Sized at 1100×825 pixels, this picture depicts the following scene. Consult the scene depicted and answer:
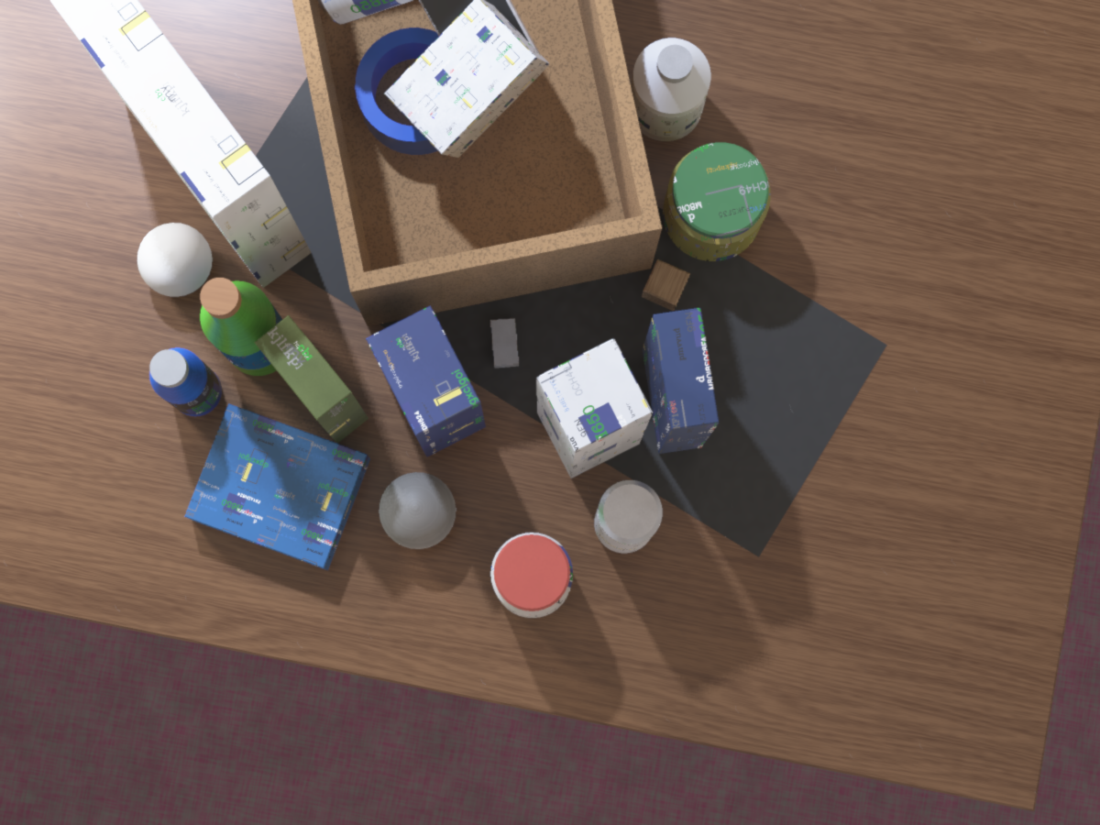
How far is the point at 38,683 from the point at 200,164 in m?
1.28

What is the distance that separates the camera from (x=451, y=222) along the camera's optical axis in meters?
1.89

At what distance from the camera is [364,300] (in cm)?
175.3

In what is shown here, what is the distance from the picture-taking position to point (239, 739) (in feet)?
8.80

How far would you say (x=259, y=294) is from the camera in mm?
1729

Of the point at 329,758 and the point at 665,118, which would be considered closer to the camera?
the point at 665,118

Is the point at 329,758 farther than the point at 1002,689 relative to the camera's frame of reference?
Yes

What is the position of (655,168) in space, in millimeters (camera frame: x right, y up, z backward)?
(96, 221, -1895)

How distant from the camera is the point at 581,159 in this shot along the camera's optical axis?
1.89m

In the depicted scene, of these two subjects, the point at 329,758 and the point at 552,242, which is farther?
the point at 329,758

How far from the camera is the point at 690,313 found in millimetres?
1689

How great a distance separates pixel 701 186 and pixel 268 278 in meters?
0.39

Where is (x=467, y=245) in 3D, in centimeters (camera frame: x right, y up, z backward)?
(-7.4, 15.1, -188.2)

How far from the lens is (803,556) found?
1.85 m

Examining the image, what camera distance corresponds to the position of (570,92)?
190.0 cm

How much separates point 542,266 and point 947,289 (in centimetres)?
38.2

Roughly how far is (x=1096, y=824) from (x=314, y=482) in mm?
1329

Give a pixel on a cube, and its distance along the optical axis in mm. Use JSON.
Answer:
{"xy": [665, 285], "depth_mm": 1849}
